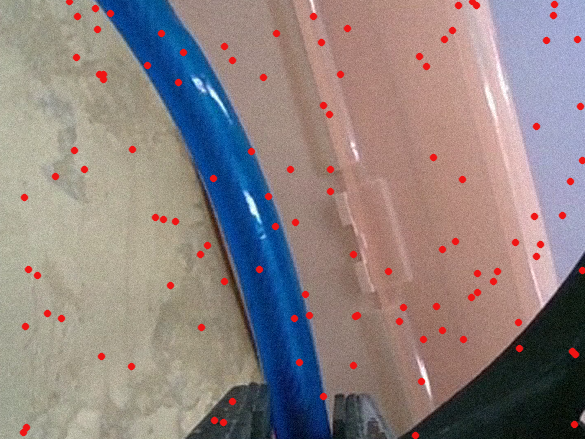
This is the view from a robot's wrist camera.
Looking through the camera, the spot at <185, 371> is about forty-two centimetres away.
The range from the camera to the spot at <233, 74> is forty-seven centimetres.
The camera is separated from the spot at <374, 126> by forty-five centimetres.
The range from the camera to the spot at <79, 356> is thirty-four centimetres.
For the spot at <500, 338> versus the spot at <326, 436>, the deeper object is the spot at <500, 338>.
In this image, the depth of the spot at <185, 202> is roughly forty-eight centimetres.
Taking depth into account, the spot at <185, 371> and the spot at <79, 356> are nine centimetres apart.
